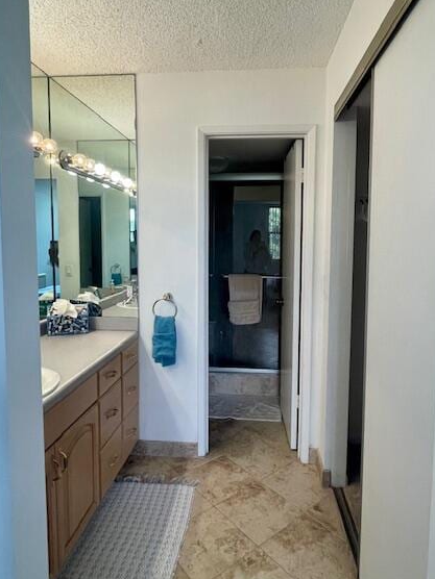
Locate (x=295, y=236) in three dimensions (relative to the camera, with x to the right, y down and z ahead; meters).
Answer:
(0.52, -0.35, 2.23)

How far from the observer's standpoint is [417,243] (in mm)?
904

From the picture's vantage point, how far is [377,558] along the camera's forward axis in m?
1.24

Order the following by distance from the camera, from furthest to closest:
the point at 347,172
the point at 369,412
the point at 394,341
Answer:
1. the point at 347,172
2. the point at 369,412
3. the point at 394,341

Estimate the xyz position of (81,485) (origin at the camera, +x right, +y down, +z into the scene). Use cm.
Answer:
(-59, 86, 157)

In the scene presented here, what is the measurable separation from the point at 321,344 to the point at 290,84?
161cm

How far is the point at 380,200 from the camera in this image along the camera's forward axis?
118 cm

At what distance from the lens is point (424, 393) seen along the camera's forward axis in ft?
2.89

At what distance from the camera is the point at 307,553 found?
5.34ft

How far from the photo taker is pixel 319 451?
2.17 m

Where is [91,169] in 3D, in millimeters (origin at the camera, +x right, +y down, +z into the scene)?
(-858, -825, 2327)

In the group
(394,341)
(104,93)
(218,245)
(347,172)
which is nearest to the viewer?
(394,341)

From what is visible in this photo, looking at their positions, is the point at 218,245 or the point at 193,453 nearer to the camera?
the point at 193,453

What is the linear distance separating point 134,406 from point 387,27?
228 centimetres

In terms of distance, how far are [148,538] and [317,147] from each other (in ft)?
7.54

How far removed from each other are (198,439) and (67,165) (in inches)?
79.7

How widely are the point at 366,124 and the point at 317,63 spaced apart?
1.53 feet

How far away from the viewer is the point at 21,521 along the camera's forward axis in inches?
31.2

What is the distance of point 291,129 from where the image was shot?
6.71ft

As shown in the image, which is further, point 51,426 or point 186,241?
point 186,241

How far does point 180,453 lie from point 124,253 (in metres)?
1.40

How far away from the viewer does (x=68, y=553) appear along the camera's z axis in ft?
4.81

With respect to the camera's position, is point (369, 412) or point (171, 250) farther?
point (171, 250)
